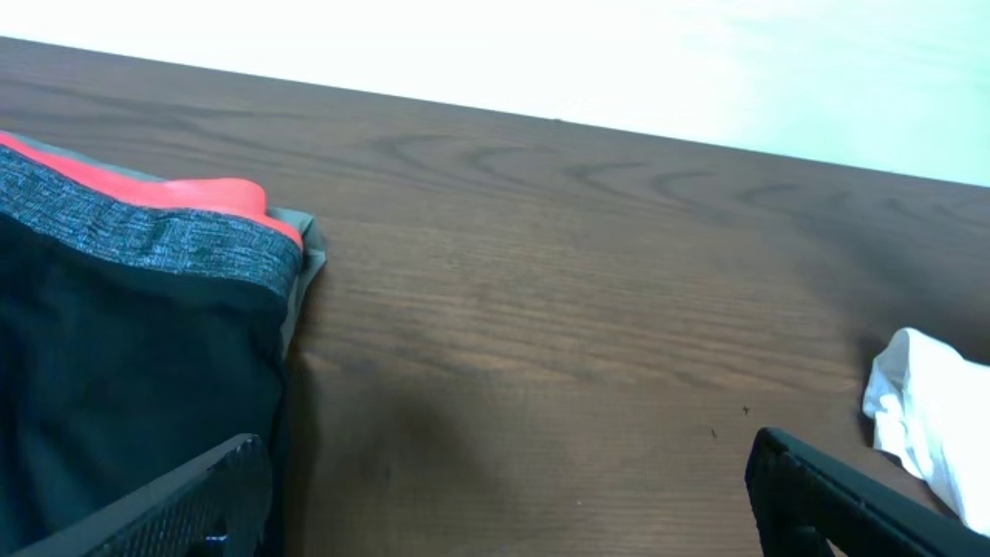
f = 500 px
**Question:** Left or right: where is the white fabric at pixel x=925, y=403 relative to the jaws?
(A) left
(B) right
**Answer:** (B)

**Question:** How far should I advance the hand so its fingertips are level with the white fabric at pixel x=925, y=403?
(A) 63 cm
(B) 37 cm
(C) 22 cm
**Answer:** (C)

